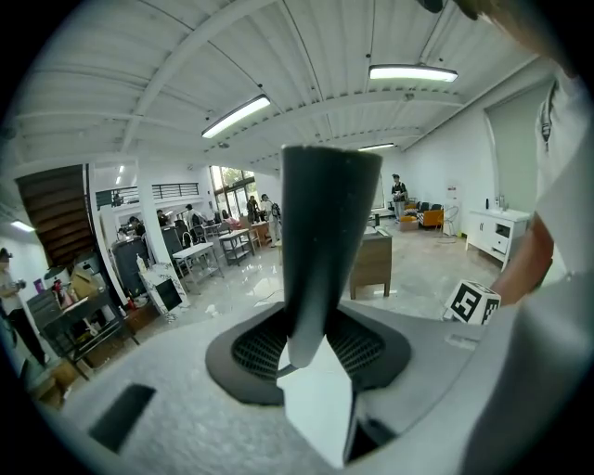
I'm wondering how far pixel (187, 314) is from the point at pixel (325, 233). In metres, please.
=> Close to 2.57 metres.
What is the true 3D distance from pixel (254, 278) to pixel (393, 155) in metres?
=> Best guess: 6.13 metres.
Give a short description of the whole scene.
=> This is a wide fisheye view of a bright workshop-like room with white walls, a sloping white ceiling and long ceiling lights. A dark tapered object stands in the middle of the foreground, with a grey surface around it. Several people, tables and pieces of equipment can be seen further back.
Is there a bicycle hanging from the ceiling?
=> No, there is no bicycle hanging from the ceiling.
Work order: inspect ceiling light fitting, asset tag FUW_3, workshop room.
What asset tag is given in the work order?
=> FUW_3
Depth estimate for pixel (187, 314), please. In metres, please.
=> Roughly 1.57 metres.
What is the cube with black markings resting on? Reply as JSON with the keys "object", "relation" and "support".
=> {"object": "cube with black markings", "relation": "on", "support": "grey surface"}
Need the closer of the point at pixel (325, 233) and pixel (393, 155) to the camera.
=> The point at pixel (325, 233) is nearer.
